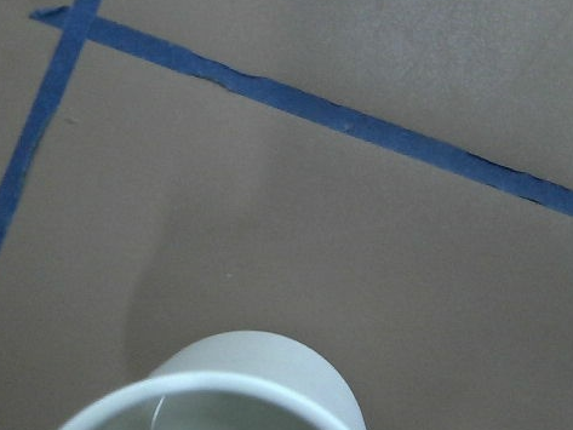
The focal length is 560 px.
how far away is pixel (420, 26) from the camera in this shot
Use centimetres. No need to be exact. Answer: 21
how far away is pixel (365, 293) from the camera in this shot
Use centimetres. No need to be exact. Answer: 21
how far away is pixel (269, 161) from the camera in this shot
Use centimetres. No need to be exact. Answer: 22
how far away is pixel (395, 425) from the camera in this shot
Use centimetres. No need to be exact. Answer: 21
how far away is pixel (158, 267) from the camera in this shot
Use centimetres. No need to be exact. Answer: 22
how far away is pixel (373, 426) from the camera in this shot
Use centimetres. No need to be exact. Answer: 21
